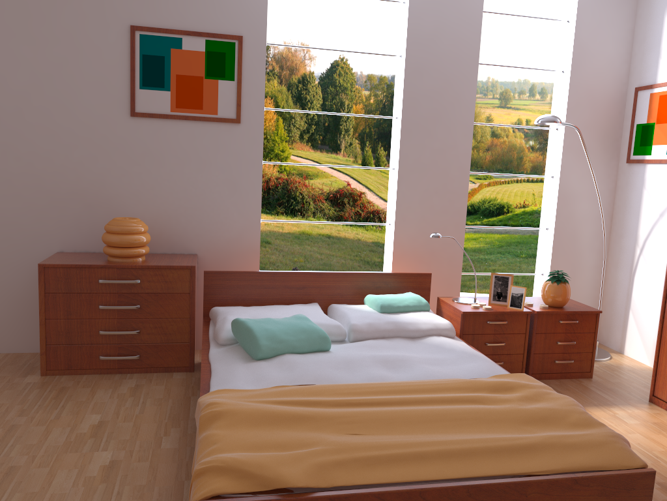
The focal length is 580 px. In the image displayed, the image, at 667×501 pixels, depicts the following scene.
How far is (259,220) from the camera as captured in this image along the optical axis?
3676mm

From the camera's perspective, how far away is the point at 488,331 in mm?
3352

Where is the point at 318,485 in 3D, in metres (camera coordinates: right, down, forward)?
(-0.04, 0.67, 1.64)

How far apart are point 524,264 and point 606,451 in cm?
426

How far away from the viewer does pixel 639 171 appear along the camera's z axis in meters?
3.95

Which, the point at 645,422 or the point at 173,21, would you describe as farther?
the point at 173,21

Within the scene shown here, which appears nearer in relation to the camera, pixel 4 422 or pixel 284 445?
pixel 284 445

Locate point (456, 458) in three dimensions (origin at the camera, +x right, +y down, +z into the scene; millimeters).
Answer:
(385, 650, 1810)

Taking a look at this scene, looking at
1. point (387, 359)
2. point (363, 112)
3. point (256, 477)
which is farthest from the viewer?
point (363, 112)

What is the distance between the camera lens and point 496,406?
85.7 inches

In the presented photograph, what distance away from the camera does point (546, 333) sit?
344cm

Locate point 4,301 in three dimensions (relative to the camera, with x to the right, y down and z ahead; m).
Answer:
(-1.96, 0.30, 3.43)

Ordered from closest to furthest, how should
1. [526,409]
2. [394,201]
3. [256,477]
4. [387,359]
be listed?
[256,477]
[526,409]
[387,359]
[394,201]

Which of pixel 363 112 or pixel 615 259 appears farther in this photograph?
pixel 363 112

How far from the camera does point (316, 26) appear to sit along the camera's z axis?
18.4ft

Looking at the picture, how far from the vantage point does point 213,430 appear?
6.30 feet

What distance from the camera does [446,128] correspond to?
3843mm

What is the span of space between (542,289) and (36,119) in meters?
3.16

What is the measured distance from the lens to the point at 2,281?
11.2 feet

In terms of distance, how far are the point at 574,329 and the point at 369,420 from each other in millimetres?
1968

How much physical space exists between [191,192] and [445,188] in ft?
5.49

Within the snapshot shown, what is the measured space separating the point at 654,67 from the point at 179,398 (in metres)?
3.63

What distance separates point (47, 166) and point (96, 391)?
1353 mm
